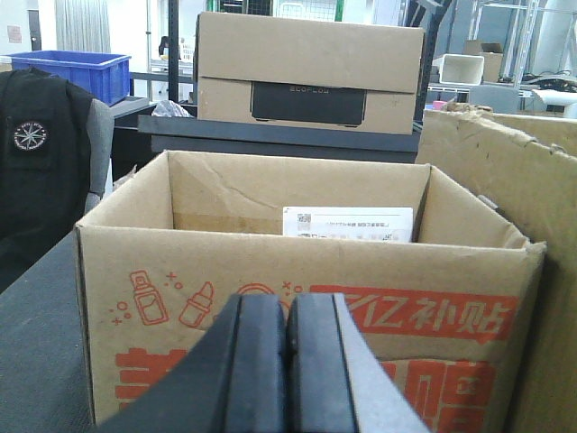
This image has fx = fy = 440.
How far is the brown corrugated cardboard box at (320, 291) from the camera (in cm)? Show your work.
Real span ≈ 21.2 cm
Opposite edges: (78, 284), (532, 298)
Span in pixels = √((532 - 78)² + (298 - 284)²) = 454 px
Distance = focal length × real span / span in pixels = 440 × 21.2 / 454 = 20.5 cm
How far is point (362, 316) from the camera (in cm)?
21.2
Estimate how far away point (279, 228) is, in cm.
35.0
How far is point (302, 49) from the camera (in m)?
0.992
